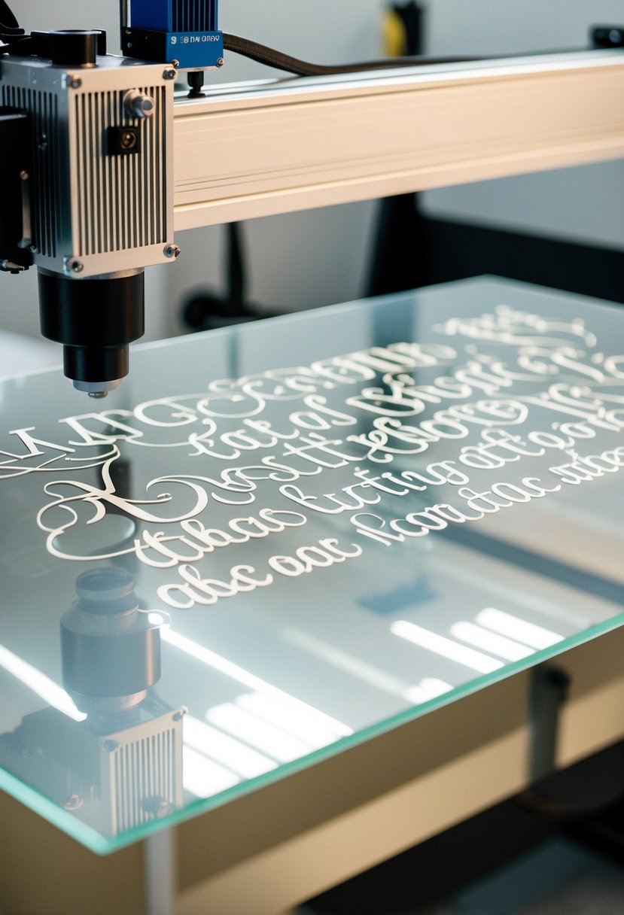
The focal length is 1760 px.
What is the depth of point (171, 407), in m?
1.175
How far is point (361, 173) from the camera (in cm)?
103.0
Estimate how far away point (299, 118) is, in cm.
98.0
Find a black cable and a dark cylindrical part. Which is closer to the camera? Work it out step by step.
Black cable: pixel (326, 70), depth ≈ 101.9 cm
Dark cylindrical part: pixel (92, 322), depth ≈ 86.1 cm
Depths: 86.1 < 101.9
Closer: dark cylindrical part
